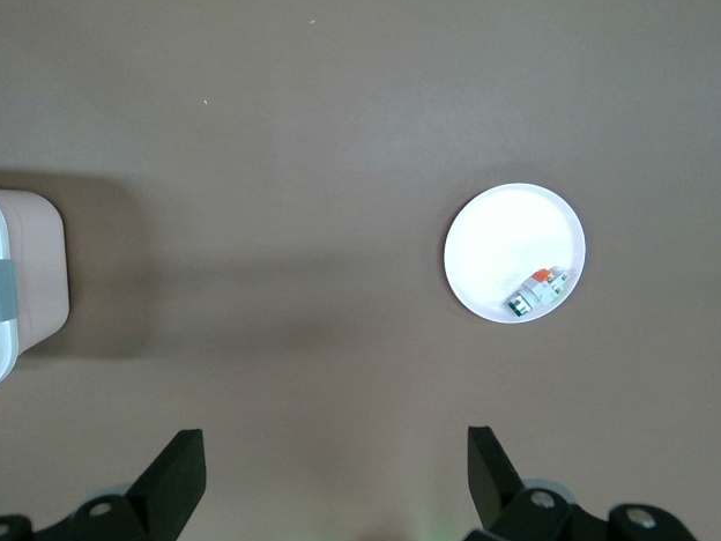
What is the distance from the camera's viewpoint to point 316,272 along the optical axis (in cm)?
60.8

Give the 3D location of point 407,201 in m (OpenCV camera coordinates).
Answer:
(0.062, -0.090, 0.589)

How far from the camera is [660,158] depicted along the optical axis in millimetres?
571

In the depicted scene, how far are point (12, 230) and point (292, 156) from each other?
1.061 feet

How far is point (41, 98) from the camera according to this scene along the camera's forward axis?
0.573 meters

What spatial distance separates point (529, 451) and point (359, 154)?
0.491 m

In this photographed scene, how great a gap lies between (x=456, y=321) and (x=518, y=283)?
0.097 meters

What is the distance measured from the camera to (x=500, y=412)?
2.097 ft

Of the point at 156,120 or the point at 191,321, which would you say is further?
the point at 191,321

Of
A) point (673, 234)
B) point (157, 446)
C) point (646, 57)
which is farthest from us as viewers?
point (157, 446)

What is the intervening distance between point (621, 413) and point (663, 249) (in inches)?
9.52

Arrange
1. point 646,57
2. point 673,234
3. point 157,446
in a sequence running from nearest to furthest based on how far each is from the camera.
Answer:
point 646,57 → point 673,234 → point 157,446

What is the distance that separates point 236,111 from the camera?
1.876 ft

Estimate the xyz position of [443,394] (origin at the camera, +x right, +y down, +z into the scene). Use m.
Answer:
(0.118, 0.178, 0.636)

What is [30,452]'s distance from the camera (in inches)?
26.20

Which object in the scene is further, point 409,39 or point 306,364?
point 306,364

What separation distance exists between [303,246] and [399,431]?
30.1cm

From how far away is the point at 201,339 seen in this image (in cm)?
62.8

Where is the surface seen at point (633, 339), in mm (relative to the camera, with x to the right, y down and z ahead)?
(383, 96, 616)

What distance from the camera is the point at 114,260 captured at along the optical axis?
61.0cm

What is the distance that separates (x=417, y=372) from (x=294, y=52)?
0.453 m

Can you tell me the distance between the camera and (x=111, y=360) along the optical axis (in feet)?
2.090

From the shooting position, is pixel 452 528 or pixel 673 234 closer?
pixel 673 234
